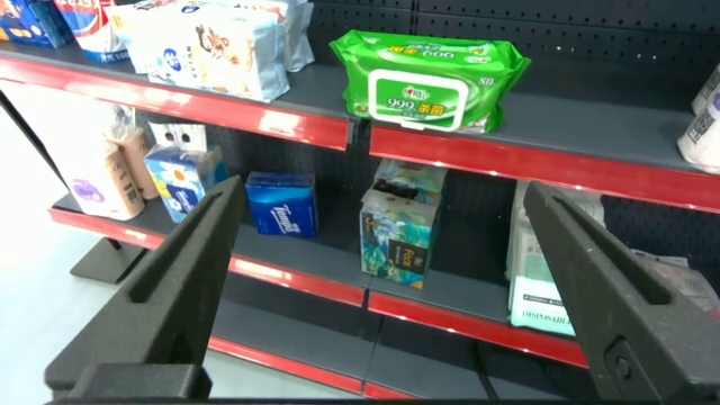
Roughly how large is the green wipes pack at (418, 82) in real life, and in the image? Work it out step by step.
Physical size ~ 18.5 cm
Edges: (349, 77), (509, 89)
Apparent size = sqrt((509 - 349)**2 + (89 - 77)**2) = 160 px
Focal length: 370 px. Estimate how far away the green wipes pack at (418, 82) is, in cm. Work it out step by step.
Distance from the camera = focal length * physical size / apparent size = 370 * 18.5 / 160 = 42.8 cm
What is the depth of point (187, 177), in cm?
77.2
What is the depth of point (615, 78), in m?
0.585
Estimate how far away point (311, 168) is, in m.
0.977
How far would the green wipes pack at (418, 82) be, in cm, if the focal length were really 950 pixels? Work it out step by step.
Distance from the camera = focal length * physical size / apparent size = 950 * 18.5 / 160 = 109.8 cm
